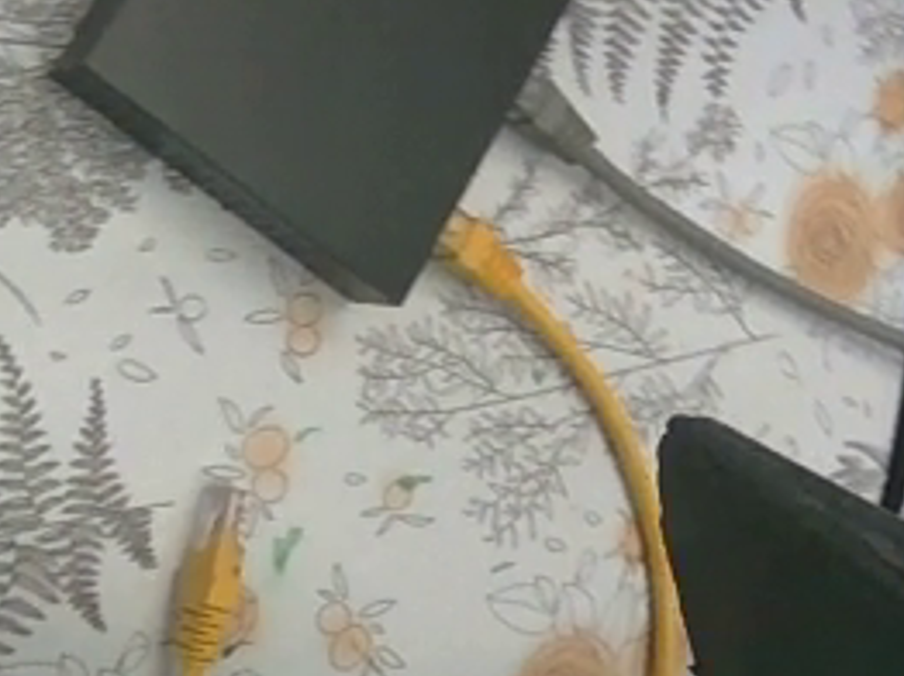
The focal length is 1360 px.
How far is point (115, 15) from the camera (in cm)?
29.6
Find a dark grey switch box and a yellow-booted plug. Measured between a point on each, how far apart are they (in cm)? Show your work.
Dark grey switch box: pixel (336, 5), depth ~ 32.1 cm
Yellow-booted plug: pixel (212, 591), depth ~ 32.4 cm
Offset across the image ~ 14.3 cm
Depth offset = 32.4 - 32.1 = 0.3 cm
Distance = sqrt(offset across the image**2 + depth offset**2) = sqrt(14.3**2 + 0.3**2) = 14.3 cm
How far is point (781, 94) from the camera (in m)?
0.426
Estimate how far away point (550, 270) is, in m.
0.386
